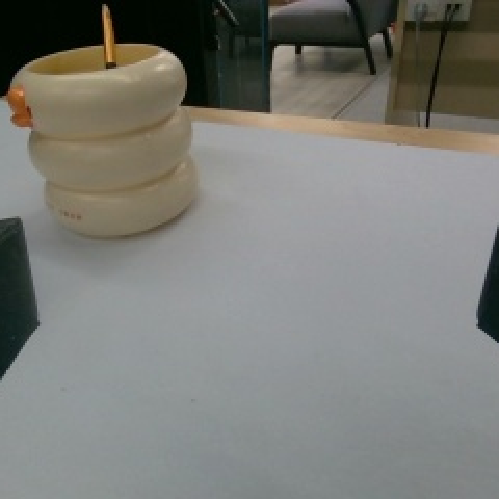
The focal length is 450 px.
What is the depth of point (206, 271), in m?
0.247
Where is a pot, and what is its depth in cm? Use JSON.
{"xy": [107, 136], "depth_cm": 24.6}
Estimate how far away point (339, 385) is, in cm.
17.9
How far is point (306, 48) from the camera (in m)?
3.868
